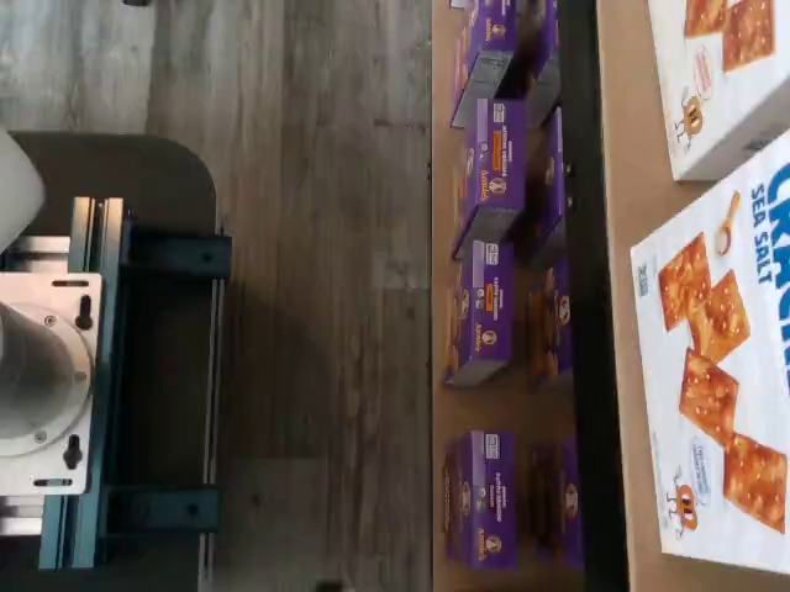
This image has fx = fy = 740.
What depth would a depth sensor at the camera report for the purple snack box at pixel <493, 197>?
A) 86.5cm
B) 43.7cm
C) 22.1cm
A
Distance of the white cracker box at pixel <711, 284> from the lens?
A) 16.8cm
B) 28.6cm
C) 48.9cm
B
